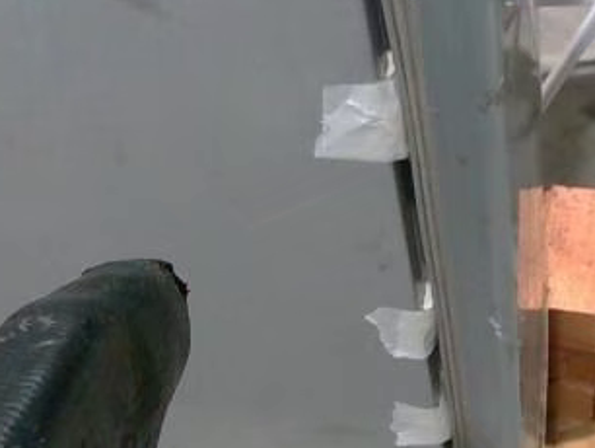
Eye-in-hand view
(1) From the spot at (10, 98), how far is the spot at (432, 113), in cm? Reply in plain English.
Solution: As the crow flies, the spot at (10, 98) to the spot at (432, 113) is 17.3 centimeters.
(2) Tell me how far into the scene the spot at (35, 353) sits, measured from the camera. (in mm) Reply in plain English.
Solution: In this image, the depth of the spot at (35, 353) is roughly 72 millimeters.
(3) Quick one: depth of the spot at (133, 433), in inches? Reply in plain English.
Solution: Seen from the camera, the spot at (133, 433) lies at a depth of 3.4 inches.
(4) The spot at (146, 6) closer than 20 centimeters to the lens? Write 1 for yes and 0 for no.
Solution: 0
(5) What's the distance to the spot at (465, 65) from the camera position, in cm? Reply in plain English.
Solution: The camera is separated from the spot at (465, 65) by 26.8 centimeters.
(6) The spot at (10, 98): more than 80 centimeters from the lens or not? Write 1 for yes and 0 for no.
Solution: 0
